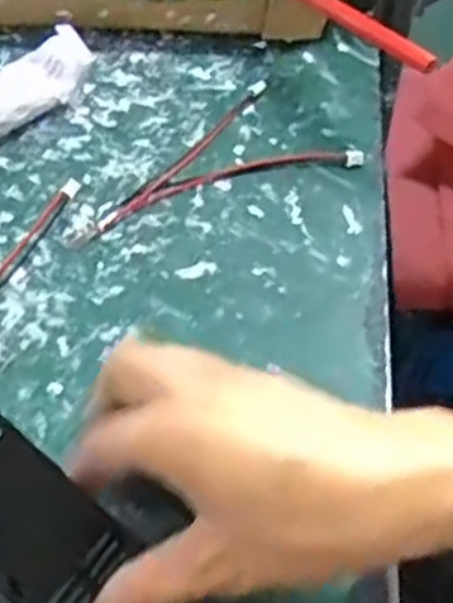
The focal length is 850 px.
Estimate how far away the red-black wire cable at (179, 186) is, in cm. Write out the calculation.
Opposite edges: (69, 239), (364, 156)
Physical span ≈ 15.6 cm
Span in pixels = √((364 − 69)² + (239 − 156)²) = 306 px
Distance from the camera = focal length × physical span ÷ span in pixels = 850 × 15.6 ÷ 306 = 43.3 cm
